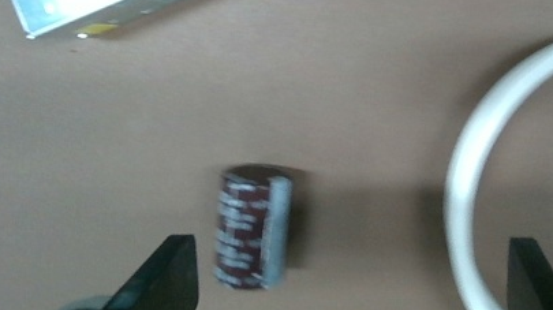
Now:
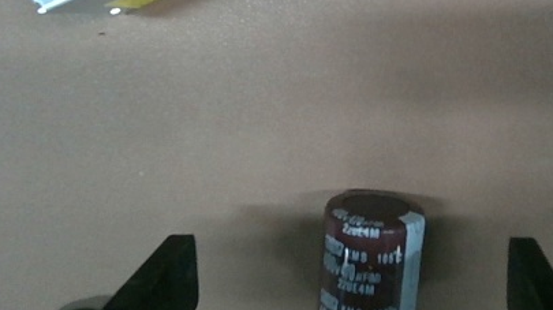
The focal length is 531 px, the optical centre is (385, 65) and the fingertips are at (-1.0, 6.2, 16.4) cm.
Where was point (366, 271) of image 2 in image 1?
[244, 213]
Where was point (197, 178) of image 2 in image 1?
[140, 155]
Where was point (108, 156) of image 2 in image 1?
[76, 139]
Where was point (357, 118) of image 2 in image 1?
[250, 113]
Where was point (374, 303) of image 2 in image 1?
[250, 236]
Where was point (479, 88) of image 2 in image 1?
[334, 93]
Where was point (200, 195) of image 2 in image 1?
[141, 169]
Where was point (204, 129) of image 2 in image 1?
[144, 119]
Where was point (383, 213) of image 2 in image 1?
[258, 176]
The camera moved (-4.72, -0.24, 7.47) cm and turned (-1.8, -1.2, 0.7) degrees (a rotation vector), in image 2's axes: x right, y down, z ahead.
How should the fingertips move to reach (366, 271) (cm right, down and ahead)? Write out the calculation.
Match in image 1: (244, 213)
Lens distortion: small
Without the rotation = (244, 213) rotated by (1.8, 1.2, -0.7) degrees = (259, 196)
Parallax in x = 259 - 366 = -107 px
Pixels from centre = 259 - 385 = -126 px
Depth = (focal length * move right - pixels from centre * move ahead) / parallax = (531 * (-4.72) - (-126) * 7.47) / (-107) = (-2506.32 - (-941.22)) / (-107) = -1565.1 / (-107) = 14.6 cm
Right of the camera = (x - centre x) * depth / focal length = (366 - 385) * 14.6 / 531 = -0.5 cm
Down from the camera = (y - centre y) * depth / focal length = (271 - 65) * 14.6 / 531 = 5.7 cm
Offset = (right, down, depth) - fingertips = (-0.5, 5.7, 14.6) - (-1.0, 6.2, 16.4) = (0.5, -0.5, -1.8) cm
Is that point where the fingertips would close? yes
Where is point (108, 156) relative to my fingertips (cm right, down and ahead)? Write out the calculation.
Match in image 1: (76, 139)
Lens distortion: small
Without the rotation = (76, 139) rotated by (1.8, 1.2, -0.7) degrees = (93, 125)
Parallax in y = 125 - 156 = -31 px
Pixels from centre = 125 - 65 = 60 px
Depth = (focal length * move down - pixels from centre * move ahead) / parallax = (531 * (-0.24) - 60 * 7.47) / (-31) = (-127.44 - 448.2) / (-31) = -575.64 / (-31) = 18.6 cm
Right of the camera = (x - centre x) * depth / focal length = (108 - 385) * 18.6 / 531 = -9.7 cm
Down from the camera = (y - centre y) * depth / focal length = (156 - 65) * 18.6 / 531 = 3.2 cm
Offset = (right, down, depth) - fingertips = (-9.7, 3.2, 18.6) - (-1.0, 6.2, 16.4) = (-8.7, -3.0, 2.2) cm
Is that point where the fingertips would close? no
